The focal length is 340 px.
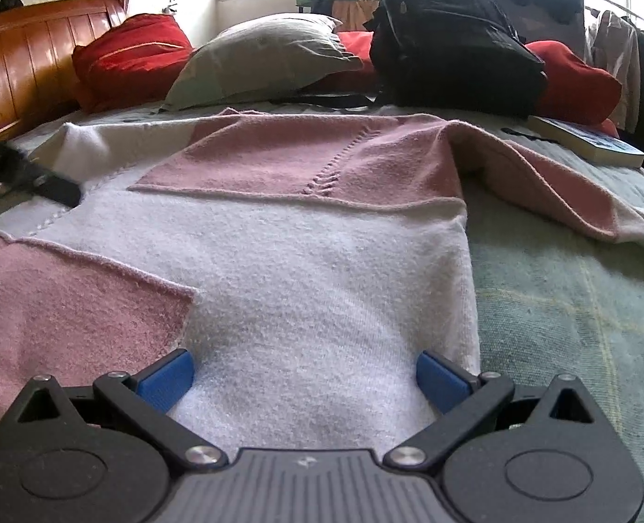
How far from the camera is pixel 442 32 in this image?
0.494m

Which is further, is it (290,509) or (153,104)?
(153,104)

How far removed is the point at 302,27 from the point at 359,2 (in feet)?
3.753

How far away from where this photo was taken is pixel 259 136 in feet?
1.107

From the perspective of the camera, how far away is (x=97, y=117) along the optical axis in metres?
0.766

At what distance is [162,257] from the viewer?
0.192 metres

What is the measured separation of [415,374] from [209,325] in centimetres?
9.3

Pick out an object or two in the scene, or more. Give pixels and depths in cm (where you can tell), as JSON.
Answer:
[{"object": "pale green bedspread", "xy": [574, 304], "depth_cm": 16.5}, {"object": "book", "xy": [593, 141]}, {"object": "wooden headboard", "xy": [6, 81]}]

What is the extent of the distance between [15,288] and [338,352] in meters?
0.216

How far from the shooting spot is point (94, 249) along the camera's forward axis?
0.197 meters

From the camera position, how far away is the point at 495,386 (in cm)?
7.8

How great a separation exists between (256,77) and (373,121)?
39.3cm

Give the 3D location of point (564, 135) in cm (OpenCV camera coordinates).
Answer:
(45.4, -23.9, 49.8)

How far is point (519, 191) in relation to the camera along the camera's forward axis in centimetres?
24.2

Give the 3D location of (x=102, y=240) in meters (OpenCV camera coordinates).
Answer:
(-0.152, -0.016, 0.206)

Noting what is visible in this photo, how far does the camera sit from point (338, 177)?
26.2cm

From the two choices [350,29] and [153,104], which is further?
[350,29]

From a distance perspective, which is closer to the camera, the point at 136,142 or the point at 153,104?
the point at 136,142
